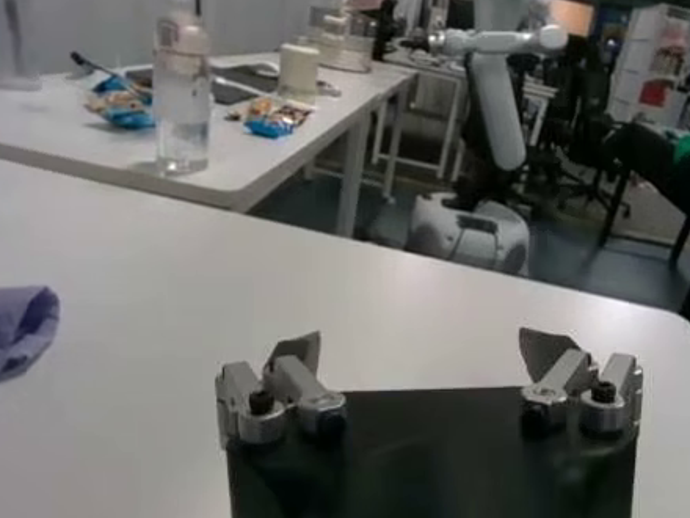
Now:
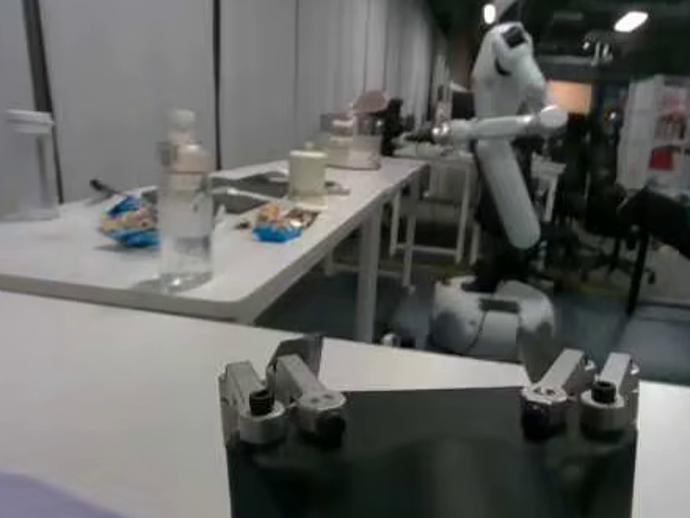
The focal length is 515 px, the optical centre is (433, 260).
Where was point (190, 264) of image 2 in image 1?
[187, 150]
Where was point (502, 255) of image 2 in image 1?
[485, 175]
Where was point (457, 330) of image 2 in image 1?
[434, 243]
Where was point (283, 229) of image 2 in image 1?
[275, 125]
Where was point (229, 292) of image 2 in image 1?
[225, 182]
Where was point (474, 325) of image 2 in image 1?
[451, 241]
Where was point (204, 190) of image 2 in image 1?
[204, 75]
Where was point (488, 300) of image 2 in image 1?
[466, 218]
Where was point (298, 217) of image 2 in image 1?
[290, 114]
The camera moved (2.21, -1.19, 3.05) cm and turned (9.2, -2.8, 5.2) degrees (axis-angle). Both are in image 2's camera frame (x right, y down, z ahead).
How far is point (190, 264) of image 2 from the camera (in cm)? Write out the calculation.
In image 1: (187, 150)
Lens distortion: small
With the camera's turn undone = (187, 150) rotated by (-9.2, 2.8, -5.2) degrees = (216, 256)
Parallax in x = 216 − 190 = 26 px
Pixels from centre = 216 − 433 = -217 px
Depth = (focal length × move right − pixels from centre × move ahead) / parallax = (515 × 2.21 − (-217) × 3.05) / 26 = (1138.15 − (-661.85)) / 26 = 1800 / 26 = 69.2 cm
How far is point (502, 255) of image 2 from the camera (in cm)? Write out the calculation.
In image 1: (485, 175)
Lens distortion: small
With the camera's turn undone = (485, 175) rotated by (-9.2, 2.8, -5.2) degrees = (506, 253)
Parallax in x = 506 − 502 = 4 px, too small to triangulate
Depth ≈ 230.4 cm
